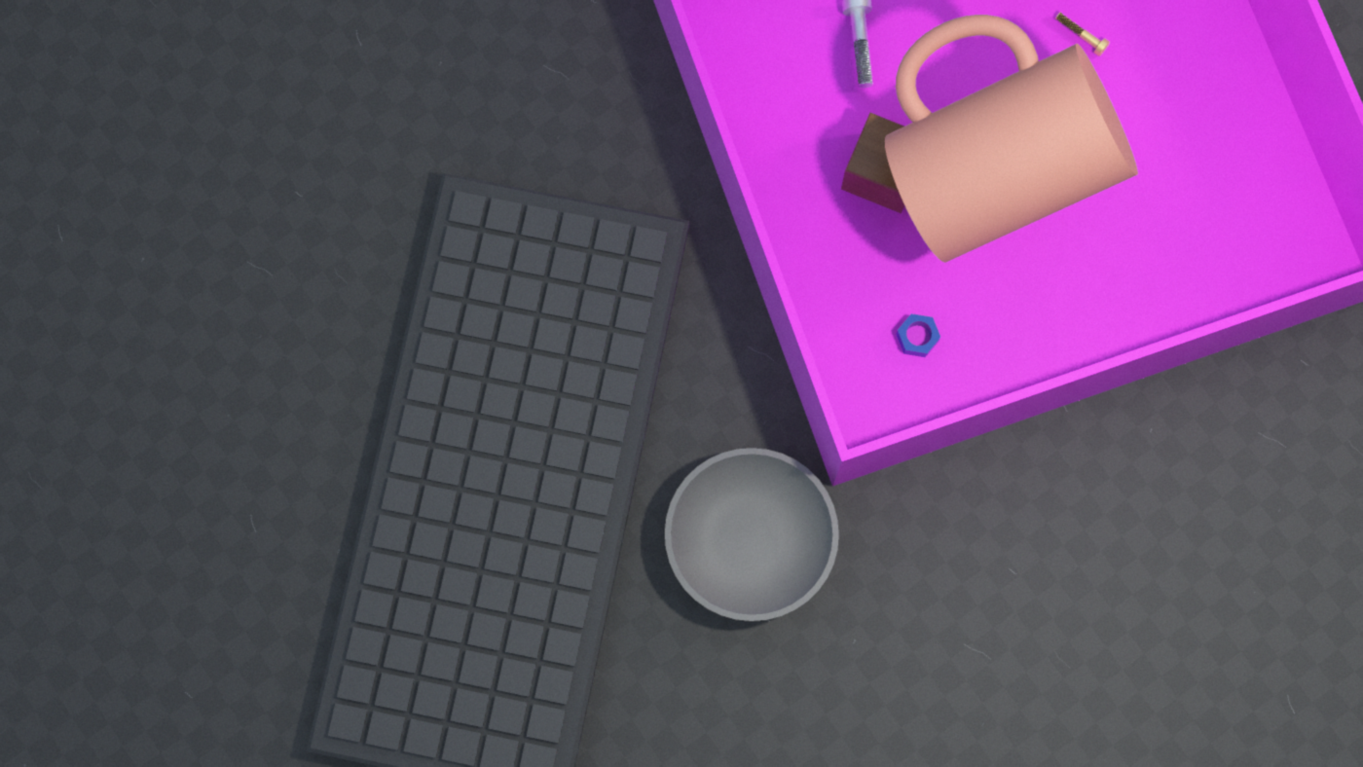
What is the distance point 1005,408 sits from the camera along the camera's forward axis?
1.034 m

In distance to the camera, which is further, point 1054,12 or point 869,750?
point 1054,12

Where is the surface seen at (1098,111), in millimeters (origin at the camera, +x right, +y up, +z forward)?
(192, 125, 992)

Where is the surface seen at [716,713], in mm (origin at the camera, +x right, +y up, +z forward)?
(17, -164, 1068)

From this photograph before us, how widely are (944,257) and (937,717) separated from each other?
0.228 metres

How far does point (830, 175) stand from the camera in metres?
1.121

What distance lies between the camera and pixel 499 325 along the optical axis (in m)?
1.095

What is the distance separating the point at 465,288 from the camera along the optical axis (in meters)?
1.099

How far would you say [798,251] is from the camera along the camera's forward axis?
1113mm

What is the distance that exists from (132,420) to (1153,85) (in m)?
0.556

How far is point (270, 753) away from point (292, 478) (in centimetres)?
13.8

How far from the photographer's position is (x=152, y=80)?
113.8 cm

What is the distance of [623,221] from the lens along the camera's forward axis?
110.5 cm

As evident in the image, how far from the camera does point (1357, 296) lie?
3.549ft

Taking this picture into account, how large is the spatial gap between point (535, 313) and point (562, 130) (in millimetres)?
104
